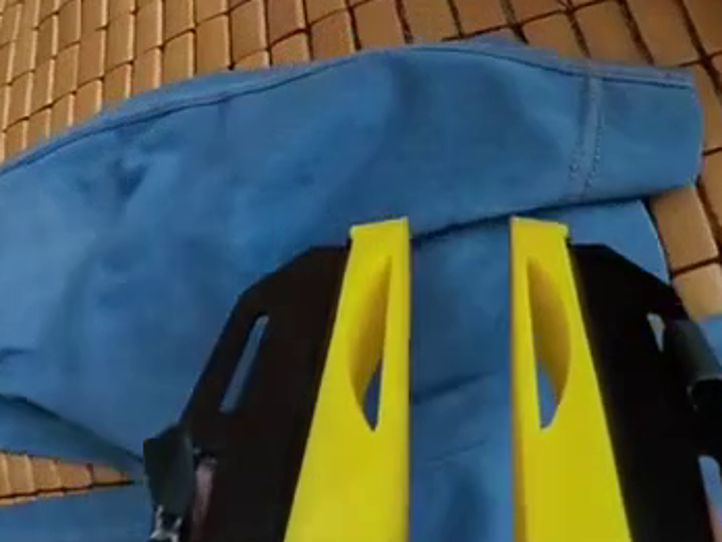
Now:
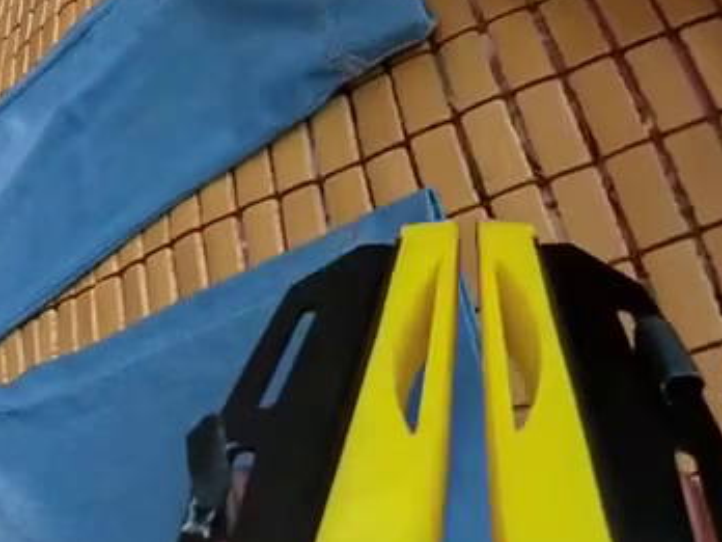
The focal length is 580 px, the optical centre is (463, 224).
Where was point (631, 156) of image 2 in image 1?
out of view
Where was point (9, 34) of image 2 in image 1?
out of view
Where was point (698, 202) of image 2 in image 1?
out of view
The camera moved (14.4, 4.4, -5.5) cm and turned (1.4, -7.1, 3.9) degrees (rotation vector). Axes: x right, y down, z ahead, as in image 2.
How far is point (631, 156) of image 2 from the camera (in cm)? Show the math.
Same point in image 1: out of view, so can't triangulate
Depth ≈ 21.0 cm
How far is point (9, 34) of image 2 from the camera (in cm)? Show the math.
Same point in image 1: out of view, so can't triangulate
Depth ≈ 44.8 cm
